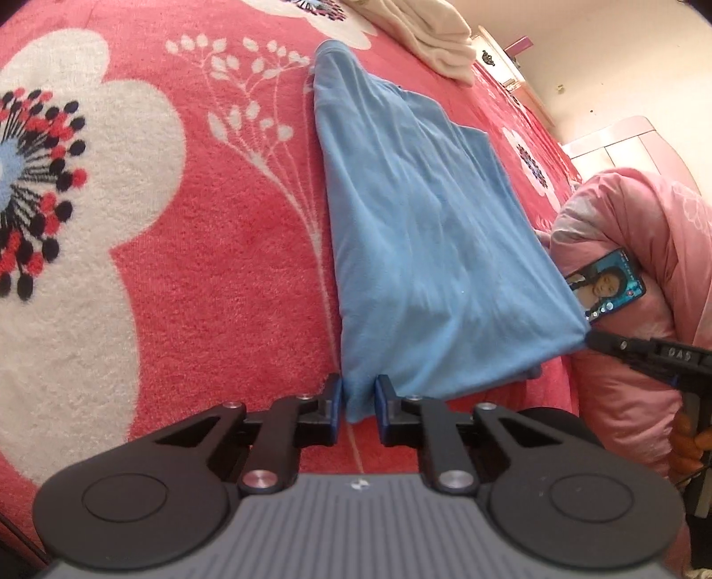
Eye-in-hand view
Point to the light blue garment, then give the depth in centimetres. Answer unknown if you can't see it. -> 423,232, 21.0 cm
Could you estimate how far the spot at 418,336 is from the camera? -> 17.8 cm, roughly.
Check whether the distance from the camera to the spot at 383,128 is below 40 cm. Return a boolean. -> true
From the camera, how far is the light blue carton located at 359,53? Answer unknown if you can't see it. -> unknown
